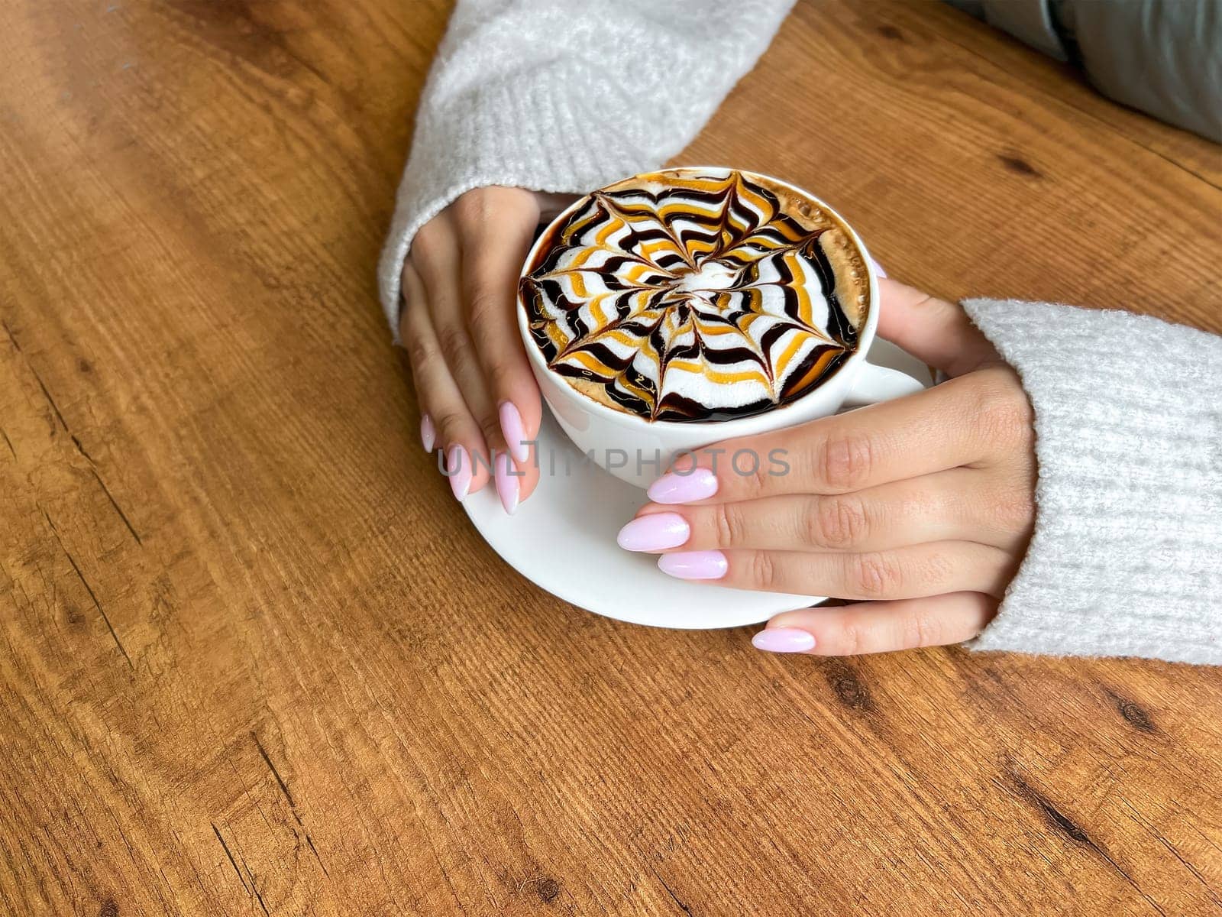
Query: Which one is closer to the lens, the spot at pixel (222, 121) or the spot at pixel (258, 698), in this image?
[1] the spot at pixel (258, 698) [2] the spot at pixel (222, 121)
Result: 1
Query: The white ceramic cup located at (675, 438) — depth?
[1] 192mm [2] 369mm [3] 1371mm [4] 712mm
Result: 2
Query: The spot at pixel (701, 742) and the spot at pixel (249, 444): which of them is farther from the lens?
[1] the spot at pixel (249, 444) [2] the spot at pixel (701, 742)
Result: 1
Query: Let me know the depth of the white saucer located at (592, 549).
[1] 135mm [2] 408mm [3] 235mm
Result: 2
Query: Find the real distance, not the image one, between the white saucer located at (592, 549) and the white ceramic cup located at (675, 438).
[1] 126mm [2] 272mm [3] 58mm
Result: 3
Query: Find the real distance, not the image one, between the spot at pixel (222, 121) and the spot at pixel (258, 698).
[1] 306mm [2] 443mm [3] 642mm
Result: 1
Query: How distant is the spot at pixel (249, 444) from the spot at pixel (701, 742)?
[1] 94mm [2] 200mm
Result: 2
